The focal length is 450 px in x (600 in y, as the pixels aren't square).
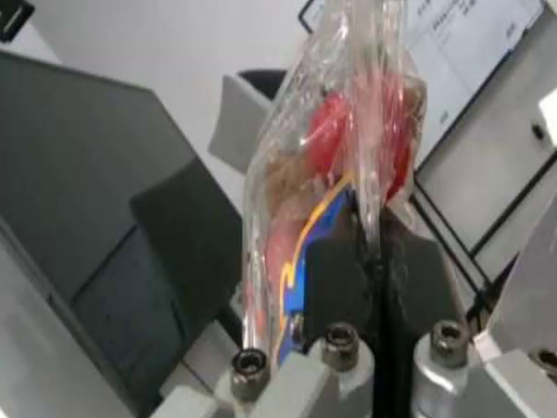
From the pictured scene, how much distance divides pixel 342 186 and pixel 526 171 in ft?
10.318

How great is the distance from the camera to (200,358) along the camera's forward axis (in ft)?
4.129

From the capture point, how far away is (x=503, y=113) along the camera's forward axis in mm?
2812

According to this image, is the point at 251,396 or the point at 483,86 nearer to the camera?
the point at 251,396

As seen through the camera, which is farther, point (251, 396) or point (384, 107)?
point (384, 107)

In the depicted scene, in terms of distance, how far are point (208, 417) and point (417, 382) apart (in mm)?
41

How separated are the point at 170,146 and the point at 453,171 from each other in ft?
6.896

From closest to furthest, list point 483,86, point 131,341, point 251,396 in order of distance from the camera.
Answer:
point 251,396 → point 131,341 → point 483,86

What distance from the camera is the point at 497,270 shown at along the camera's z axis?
2881 millimetres

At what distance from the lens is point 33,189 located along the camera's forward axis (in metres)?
0.759

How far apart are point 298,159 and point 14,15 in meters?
1.343

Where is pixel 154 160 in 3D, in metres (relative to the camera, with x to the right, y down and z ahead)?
(-0.326, -0.095, 1.240)

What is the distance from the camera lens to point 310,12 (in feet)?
8.836

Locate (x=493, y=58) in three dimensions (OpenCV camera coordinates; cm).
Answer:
(127.5, -67.0, 256.6)

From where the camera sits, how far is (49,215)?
0.750m

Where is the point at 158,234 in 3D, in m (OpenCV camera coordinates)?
(-0.260, 0.042, 1.020)

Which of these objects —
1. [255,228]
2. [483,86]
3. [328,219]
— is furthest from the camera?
[483,86]

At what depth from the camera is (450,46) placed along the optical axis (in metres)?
2.590

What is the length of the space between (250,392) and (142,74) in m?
3.099

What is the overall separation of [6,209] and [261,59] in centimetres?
229.8

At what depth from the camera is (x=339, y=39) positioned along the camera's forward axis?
0.153 metres

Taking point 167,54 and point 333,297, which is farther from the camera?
point 167,54

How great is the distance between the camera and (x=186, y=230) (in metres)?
1.145
